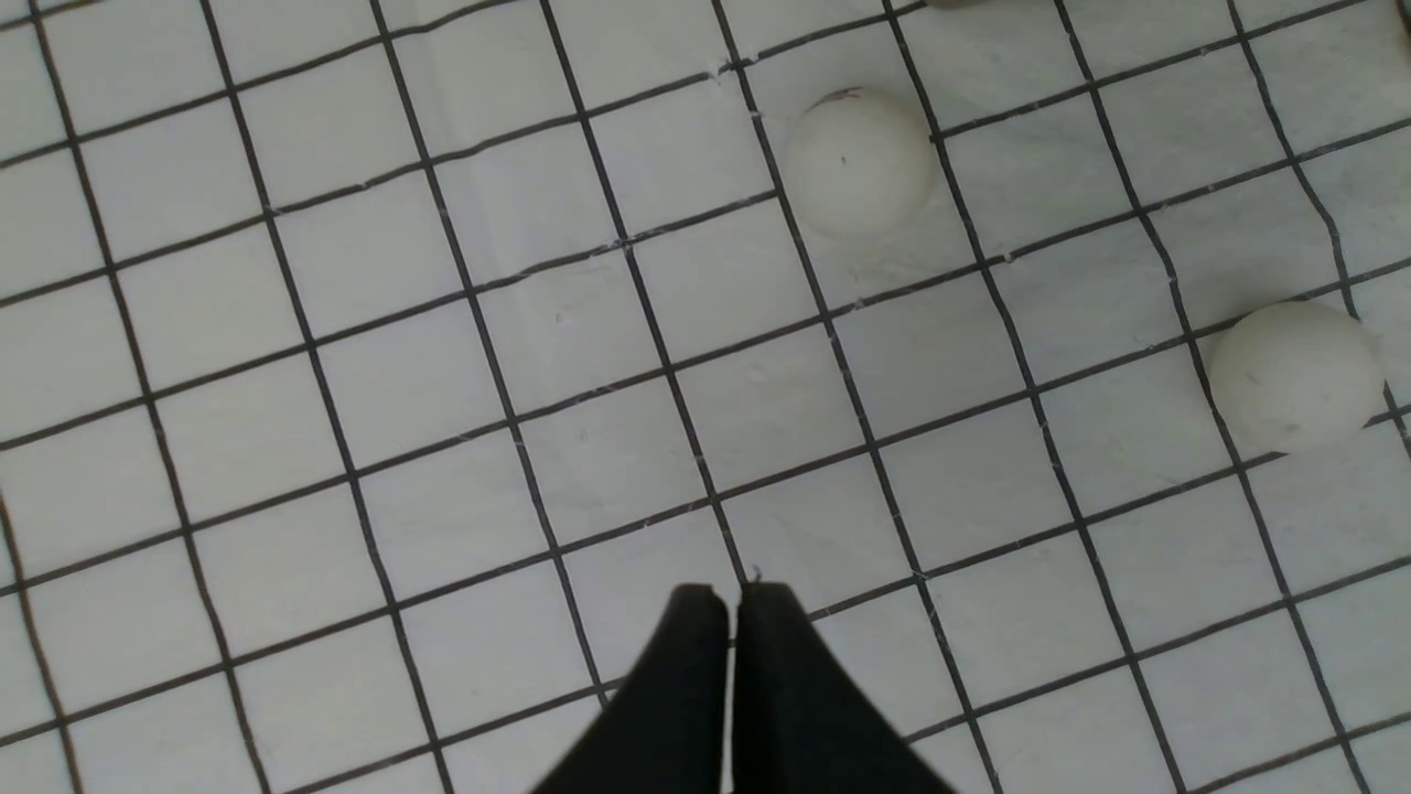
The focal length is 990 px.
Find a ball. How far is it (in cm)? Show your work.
Position in the image: (1295, 367)
Endpoints: (1278, 305), (1314, 448)
Apparent span = sqrt((1314 - 1278)^2 + (448 - 305)^2) = 147 px
True span: about 3.8 cm
Depth = focal length * true span / apparent span = 990 * 3.8 / 147 = 25.6 cm
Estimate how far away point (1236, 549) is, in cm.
28.0
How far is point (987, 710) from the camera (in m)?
0.276
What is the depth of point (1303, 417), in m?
0.250
